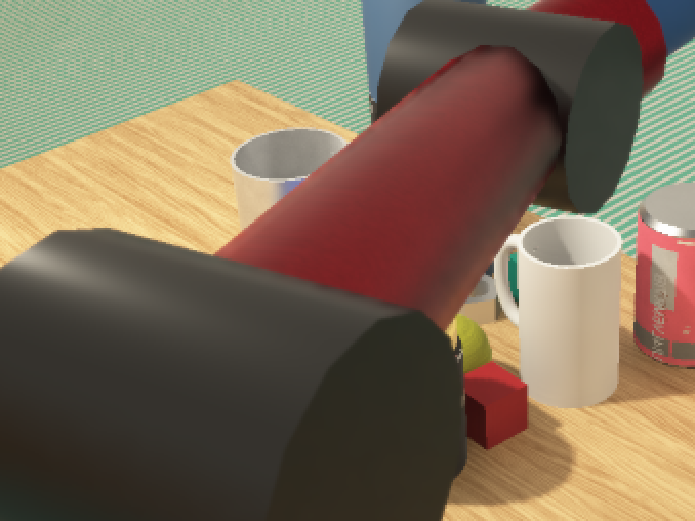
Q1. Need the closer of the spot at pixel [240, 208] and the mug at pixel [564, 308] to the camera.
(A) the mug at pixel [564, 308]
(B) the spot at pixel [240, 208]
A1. A

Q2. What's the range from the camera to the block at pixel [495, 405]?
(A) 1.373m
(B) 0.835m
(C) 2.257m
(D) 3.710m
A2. B

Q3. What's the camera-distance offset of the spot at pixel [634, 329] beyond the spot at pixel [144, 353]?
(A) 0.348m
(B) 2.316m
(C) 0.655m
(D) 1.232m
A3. C

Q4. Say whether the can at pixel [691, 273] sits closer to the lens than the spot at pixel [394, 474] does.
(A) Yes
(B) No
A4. B

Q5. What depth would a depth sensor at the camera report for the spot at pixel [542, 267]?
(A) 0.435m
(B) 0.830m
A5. B

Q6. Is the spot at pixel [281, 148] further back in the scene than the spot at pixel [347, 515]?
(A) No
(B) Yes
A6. B

